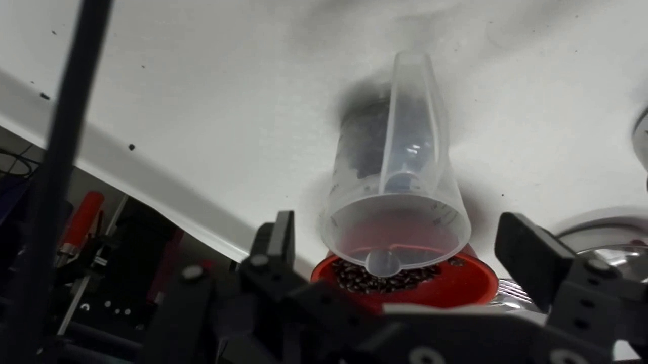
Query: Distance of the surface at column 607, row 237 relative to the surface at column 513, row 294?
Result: ~14.7 cm.
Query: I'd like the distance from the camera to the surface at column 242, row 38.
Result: ~21.9 cm.
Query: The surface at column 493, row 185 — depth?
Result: ~30.0 cm.
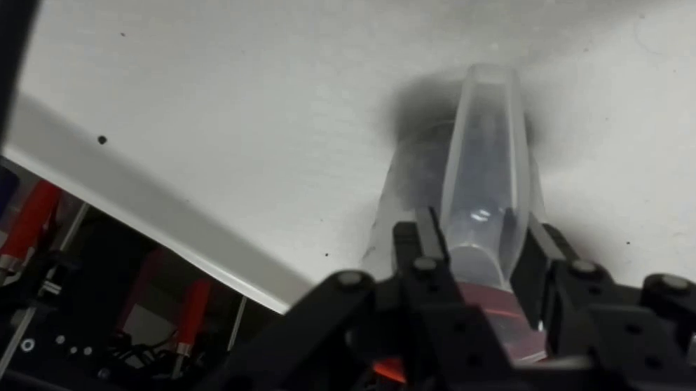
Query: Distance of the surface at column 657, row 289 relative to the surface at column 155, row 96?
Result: ~22.9 cm.
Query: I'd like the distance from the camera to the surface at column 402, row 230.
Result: ~15.3 cm.
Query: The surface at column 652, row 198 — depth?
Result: ~26.1 cm.
